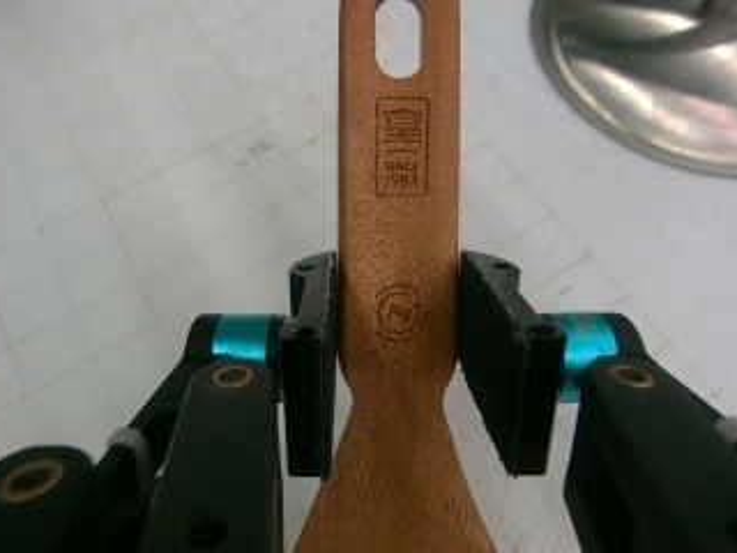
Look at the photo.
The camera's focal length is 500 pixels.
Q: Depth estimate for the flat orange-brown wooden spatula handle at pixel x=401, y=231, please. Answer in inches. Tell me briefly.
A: I'd estimate 3.5 inches.
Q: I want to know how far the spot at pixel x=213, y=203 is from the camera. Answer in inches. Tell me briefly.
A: Estimated at 7.5 inches.
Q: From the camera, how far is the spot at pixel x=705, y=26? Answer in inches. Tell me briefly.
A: Close to 8.6 inches.
